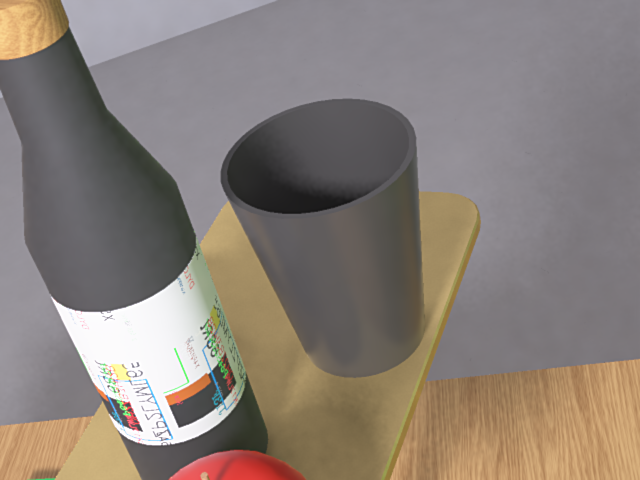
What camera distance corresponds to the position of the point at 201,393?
0.447m

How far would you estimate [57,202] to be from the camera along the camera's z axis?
39.0 cm

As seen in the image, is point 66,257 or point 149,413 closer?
point 66,257

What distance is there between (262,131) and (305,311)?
8.3 cm

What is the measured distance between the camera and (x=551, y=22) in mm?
2649

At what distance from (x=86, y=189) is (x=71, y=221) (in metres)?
0.013

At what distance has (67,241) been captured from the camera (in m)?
0.395

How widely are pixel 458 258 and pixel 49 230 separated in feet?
0.783

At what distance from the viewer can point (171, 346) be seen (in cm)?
42.8

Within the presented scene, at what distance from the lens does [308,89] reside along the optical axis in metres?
2.652

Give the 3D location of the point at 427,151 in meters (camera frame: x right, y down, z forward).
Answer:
(0.225, -0.186, 2.357)

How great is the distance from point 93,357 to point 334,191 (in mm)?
152

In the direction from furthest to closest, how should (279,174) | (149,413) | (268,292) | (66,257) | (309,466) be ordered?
(268,292) → (279,174) → (309,466) → (149,413) → (66,257)

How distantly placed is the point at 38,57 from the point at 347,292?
0.567ft

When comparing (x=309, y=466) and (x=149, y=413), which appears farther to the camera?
(x=309, y=466)

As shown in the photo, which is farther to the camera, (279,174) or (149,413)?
(279,174)

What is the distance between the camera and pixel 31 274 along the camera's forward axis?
2.323 meters

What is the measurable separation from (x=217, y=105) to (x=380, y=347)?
222.7cm

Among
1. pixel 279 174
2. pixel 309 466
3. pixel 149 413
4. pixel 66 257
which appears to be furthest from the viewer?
pixel 279 174

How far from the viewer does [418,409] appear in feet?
2.916

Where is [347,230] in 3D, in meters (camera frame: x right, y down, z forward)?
(0.011, -0.004, 0.451)

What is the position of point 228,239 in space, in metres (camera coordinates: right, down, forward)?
(-0.051, 0.000, 0.621)

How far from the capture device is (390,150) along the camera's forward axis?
1.646 feet
